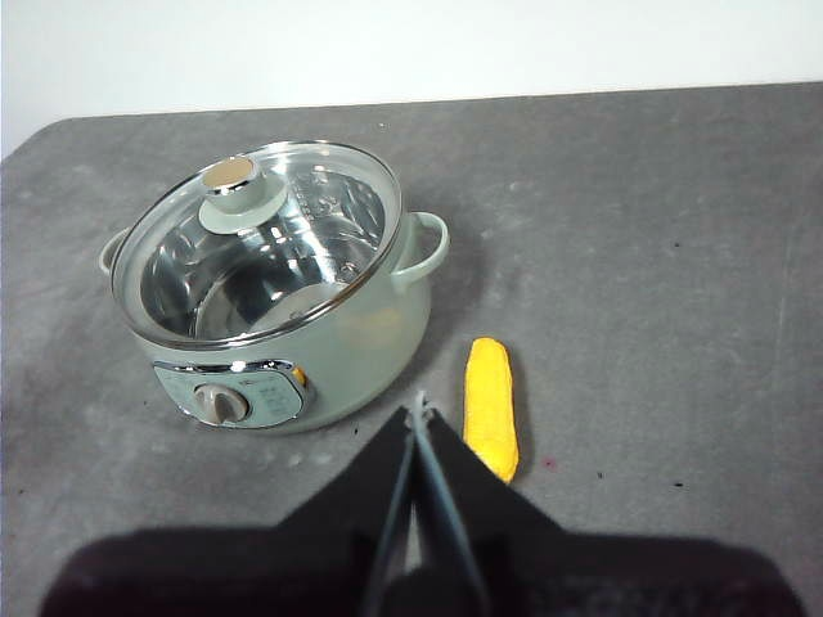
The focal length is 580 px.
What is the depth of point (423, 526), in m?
0.107
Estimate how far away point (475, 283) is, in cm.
57.0
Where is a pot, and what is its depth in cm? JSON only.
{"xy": [275, 289], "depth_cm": 56.4}
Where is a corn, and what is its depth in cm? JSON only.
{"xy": [490, 405], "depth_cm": 43.4}
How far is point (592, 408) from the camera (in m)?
0.456
